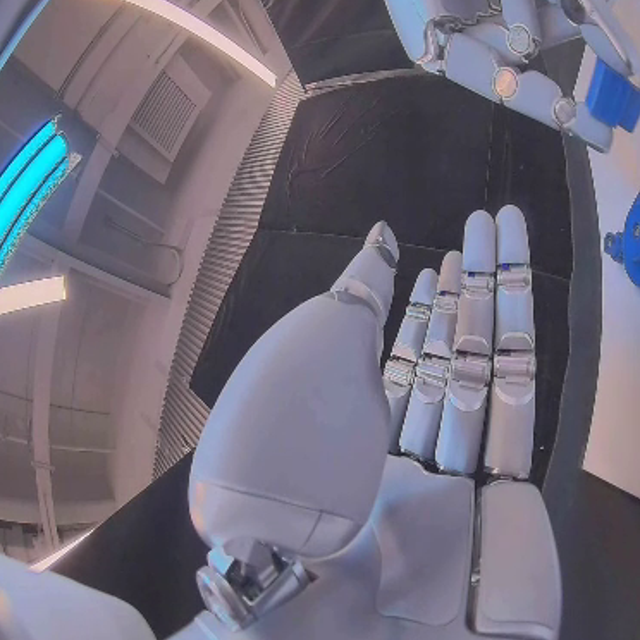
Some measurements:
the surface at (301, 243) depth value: 0.95 metres
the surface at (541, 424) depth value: 0.41 metres
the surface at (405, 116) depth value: 0.83 metres
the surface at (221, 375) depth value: 1.02 metres
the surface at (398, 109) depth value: 0.85 metres
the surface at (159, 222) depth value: 1.70 metres
